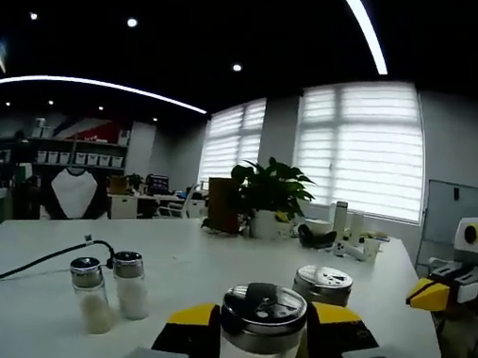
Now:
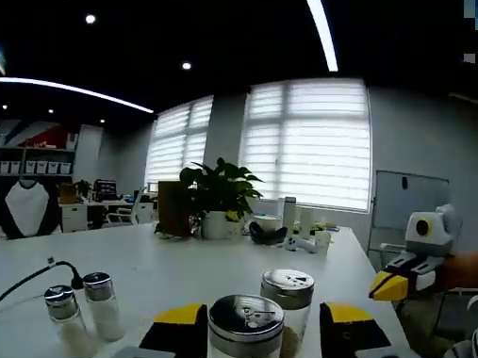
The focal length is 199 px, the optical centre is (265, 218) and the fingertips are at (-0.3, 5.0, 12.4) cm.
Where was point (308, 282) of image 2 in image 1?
[346, 282]
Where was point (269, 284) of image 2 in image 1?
[302, 279]
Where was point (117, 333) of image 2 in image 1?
[140, 314]
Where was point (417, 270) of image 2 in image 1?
[460, 280]
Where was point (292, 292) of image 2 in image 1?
[326, 290]
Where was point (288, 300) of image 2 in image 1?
[320, 298]
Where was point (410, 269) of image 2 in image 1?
[454, 279]
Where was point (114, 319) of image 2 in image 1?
[139, 299]
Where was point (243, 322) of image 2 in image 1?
[256, 309]
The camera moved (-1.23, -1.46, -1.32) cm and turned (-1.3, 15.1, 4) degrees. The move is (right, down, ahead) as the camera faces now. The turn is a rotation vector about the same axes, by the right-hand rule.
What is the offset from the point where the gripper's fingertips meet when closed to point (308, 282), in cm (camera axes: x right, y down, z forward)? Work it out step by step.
In image 1: (346, 282)
Lens distortion: too large to triangulate
Estimated depth ~ 18.6 cm
Right of the camera ~ 4.3 cm
Down from the camera ~ 6.3 cm
Offset = (right, down, depth) - fingertips = (4.3, 6.3, 18.6) - (-0.3, 5.0, 12.4) = (4.6, 1.3, 6.2) cm
Between the fingers? no
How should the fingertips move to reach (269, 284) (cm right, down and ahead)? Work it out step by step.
In image 1: (302, 279)
Lens distortion: too large to triangulate
Estimated depth ~ 17.9 cm
Right of the camera ~ 0.3 cm
Down from the camera ~ 6.2 cm
Offset = (right, down, depth) - fingertips = (0.3, 6.2, 17.9) - (-0.3, 5.0, 12.4) = (0.6, 1.2, 5.5) cm
Between the fingers? no
